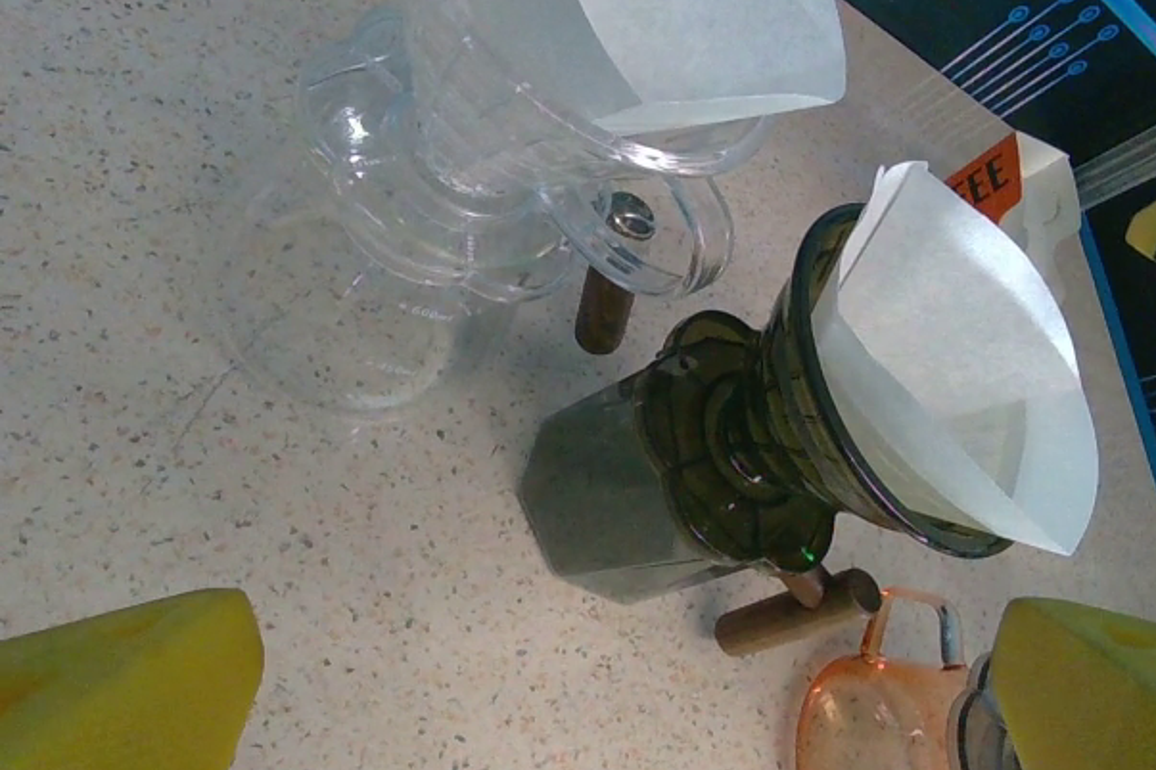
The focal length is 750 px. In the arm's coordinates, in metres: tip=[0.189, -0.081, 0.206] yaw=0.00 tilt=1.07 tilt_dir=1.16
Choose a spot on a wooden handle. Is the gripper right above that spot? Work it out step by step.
Wooden handle: at (773, 621)
Spot straight below the gripper: (261, 686)
Gap right in the picture: about 0.182 m
Gap up in the picture: about 0.031 m
Picture right, in the arm's axes = (cos(yaw), sin(yaw)) = (cos(0.00), sin(0.00)) = (1.000, 0.000)
Picture up, in the arm's axes = (-sin(yaw), cos(yaw)) = (0.000, 1.000)
Move = gap right * picture right + gap up * picture up = 0.182 * (1.000, 0.000) + 0.031 * (0.000, 1.000) = (0.182, 0.031) m
Goal = tip + move = (0.189, -0.081) + (0.182, 0.031) = (0.371, -0.050) m
Length of the move = sqrt(0.182^2 + 0.031^2) = 0.185 m
Lined up (within 0.02 m)? 0.185 >= 0.02, so no
